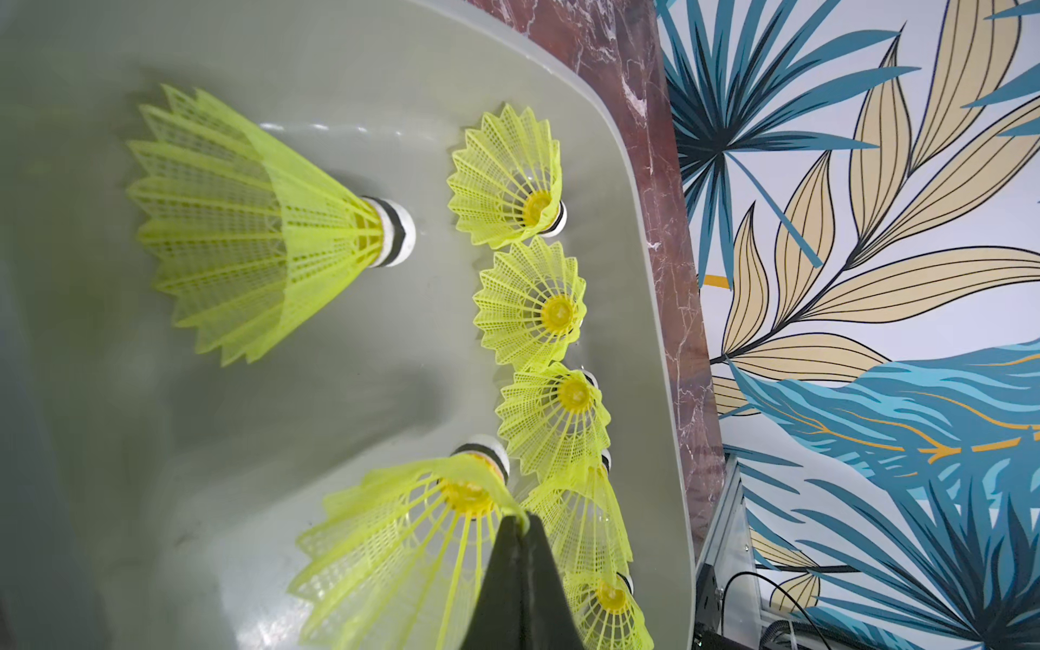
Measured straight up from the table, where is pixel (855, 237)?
It's 0.176 meters up.
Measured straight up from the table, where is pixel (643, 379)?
It's 0.046 meters up.
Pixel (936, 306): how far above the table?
It's 0.240 meters up.
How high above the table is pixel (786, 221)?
It's 0.109 meters up.
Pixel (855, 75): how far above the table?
It's 0.189 meters up.
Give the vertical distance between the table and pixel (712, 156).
Its height is 0.033 meters.
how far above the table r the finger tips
I'd estimate 0.084 meters.
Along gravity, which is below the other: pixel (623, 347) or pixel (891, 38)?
It's pixel (623, 347).
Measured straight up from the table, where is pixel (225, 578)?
It's 0.000 meters up.
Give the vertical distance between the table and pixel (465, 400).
Its height is 0.000 meters.
